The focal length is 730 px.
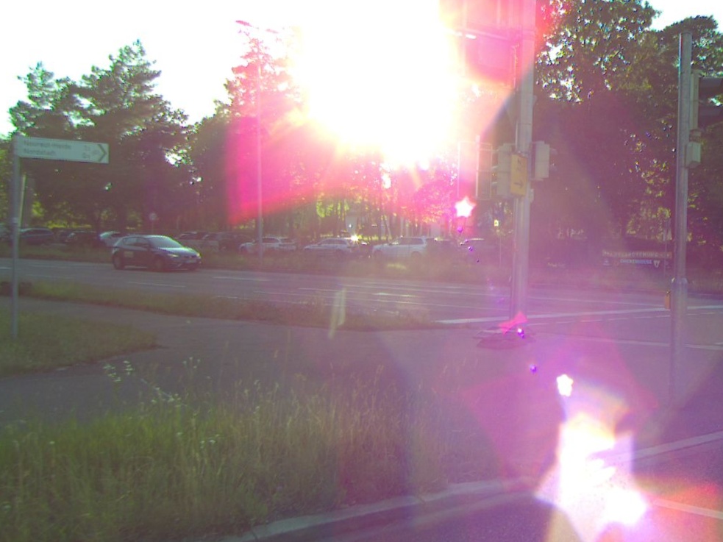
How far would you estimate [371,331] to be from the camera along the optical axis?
40.8 ft

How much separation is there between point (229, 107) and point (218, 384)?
230 feet

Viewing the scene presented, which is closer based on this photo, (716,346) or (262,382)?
(262,382)

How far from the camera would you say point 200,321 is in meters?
13.5

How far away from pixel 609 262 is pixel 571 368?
110ft

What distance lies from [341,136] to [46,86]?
22.3 meters

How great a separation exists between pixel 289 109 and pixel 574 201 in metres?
35.4

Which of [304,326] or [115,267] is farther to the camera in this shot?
[115,267]

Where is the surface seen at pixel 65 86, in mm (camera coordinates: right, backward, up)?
(-20127, -54490, 12362)

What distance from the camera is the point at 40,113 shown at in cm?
5587

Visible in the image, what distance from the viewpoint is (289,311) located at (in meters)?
14.6

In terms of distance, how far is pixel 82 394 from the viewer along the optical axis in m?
7.07

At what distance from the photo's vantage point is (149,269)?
103 ft

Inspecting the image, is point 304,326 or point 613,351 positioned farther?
point 304,326

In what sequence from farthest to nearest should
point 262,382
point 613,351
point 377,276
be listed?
point 377,276 → point 613,351 → point 262,382

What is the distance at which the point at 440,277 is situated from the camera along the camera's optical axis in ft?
85.5

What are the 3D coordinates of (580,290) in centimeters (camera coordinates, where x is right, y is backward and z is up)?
(672, -2168, -57)

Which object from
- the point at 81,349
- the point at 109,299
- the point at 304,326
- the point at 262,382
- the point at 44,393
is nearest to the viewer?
the point at 44,393

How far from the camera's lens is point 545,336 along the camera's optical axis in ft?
38.8

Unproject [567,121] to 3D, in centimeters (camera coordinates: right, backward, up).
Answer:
(1087, -3725, 760)

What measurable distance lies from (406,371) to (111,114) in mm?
51620

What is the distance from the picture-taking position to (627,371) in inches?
330

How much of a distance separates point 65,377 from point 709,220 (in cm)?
3650
